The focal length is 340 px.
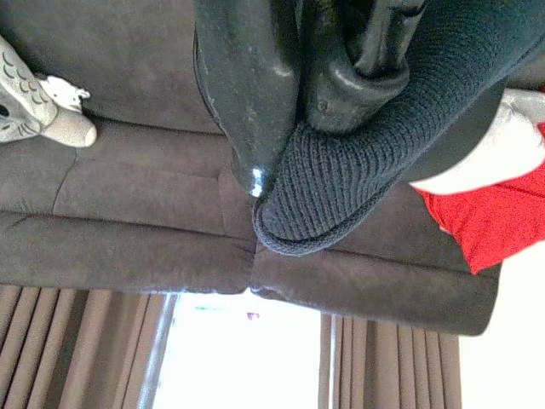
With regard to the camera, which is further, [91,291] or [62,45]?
[91,291]

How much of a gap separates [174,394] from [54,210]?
65.7cm

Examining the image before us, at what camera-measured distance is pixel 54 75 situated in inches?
28.49

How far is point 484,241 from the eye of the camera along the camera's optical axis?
839 mm

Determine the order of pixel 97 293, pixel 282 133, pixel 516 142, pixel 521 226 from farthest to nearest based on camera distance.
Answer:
1. pixel 97 293
2. pixel 521 226
3. pixel 516 142
4. pixel 282 133

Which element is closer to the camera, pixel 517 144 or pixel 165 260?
pixel 517 144

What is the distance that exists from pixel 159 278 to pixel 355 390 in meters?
0.724

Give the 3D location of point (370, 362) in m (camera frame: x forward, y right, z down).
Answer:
(1.146, 0.334, 0.529)

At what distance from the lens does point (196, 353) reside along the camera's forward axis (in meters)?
1.101

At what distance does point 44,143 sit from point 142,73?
36.3 cm

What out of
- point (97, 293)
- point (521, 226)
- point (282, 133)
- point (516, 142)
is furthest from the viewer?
point (97, 293)

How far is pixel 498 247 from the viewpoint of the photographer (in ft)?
2.714

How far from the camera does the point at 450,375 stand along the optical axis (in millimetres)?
1151

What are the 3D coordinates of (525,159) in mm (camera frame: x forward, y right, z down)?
(608, 460, -88)

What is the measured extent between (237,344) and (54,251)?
24.74 inches

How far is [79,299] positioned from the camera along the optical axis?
1.046 meters

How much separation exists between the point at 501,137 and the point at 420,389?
2.993 ft

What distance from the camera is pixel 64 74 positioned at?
0.717 meters

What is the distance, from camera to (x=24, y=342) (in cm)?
97.6

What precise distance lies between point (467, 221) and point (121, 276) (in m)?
0.912

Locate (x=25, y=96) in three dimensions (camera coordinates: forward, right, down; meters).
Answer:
(0.686, -0.510, -0.230)

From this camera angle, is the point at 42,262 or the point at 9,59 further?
the point at 42,262

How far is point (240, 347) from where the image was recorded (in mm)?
1134
